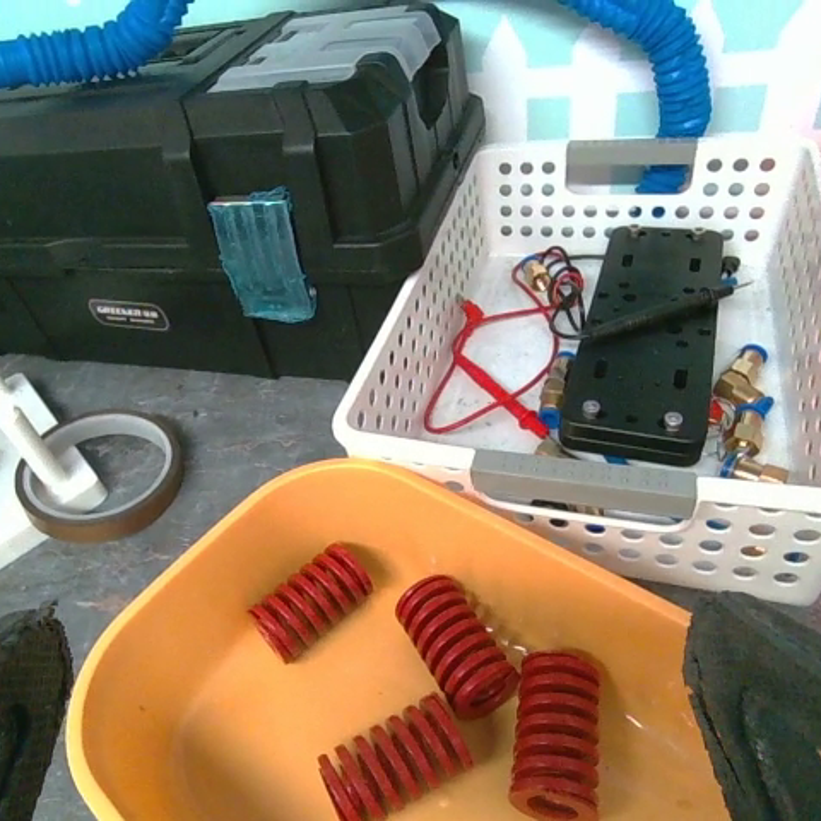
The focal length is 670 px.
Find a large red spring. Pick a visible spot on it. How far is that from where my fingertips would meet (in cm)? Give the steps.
Where the fingertips would meet: pixel (359, 636), depth ≈ 9.6 cm
Large red spring: pixel (469, 666), depth ≈ 25.1 cm
Ahead = object depth - fingertip depth = 25.1 - 9.6 = 15.5 cm
Right of the fingertips ≈ 4.3 cm
Down from the fingertips ≈ 6.5 cm
Distance = sqrt(ahead^2 + right^2 + down^2) = sqrt(15.5^2 + 4.3^2 + 6.5^2) = 17.3 cm
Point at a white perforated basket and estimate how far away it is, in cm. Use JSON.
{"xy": [773, 543], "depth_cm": 24.5}
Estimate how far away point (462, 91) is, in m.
0.43
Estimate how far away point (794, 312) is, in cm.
35.8
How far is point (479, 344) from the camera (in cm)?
42.8
